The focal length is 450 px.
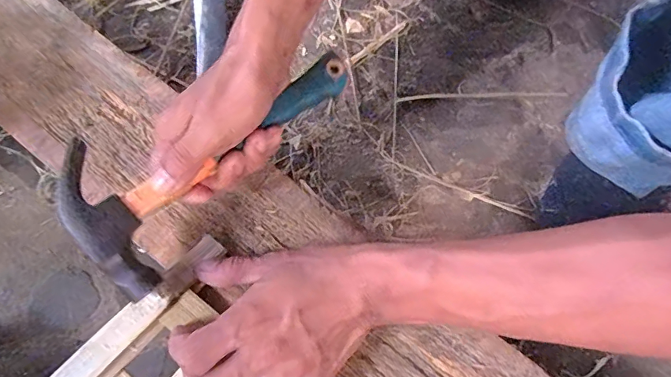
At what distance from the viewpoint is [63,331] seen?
1.138 ft

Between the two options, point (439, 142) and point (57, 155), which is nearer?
point (57, 155)

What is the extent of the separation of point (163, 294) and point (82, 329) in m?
0.103

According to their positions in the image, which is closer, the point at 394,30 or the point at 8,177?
the point at 8,177

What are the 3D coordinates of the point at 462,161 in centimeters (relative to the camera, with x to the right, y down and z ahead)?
(11.6, -2.5, 41.8)

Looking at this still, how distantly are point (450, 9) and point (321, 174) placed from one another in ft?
0.762

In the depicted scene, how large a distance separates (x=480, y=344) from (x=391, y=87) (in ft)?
0.803

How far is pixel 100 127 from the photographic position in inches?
14.13

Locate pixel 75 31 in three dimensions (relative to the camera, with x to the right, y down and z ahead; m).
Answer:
(-0.223, -0.135, 0.379)

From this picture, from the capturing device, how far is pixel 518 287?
0.802ft

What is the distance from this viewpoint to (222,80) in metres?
0.276

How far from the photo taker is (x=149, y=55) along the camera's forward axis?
0.436 metres

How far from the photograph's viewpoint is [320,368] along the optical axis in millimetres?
278

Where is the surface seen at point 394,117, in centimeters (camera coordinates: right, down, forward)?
(5.5, -6.7, 42.6)

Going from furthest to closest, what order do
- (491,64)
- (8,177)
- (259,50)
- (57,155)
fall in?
(491,64) > (8,177) > (57,155) > (259,50)

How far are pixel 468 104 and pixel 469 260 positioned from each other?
221 mm

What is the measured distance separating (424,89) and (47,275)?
37.1cm

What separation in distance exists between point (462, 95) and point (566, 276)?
24.2 centimetres

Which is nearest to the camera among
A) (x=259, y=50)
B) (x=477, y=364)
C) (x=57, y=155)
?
(x=259, y=50)

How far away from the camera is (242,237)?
33.6 centimetres

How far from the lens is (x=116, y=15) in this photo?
1.477 ft

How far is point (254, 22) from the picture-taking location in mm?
278

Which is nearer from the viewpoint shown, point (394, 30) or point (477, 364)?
point (477, 364)
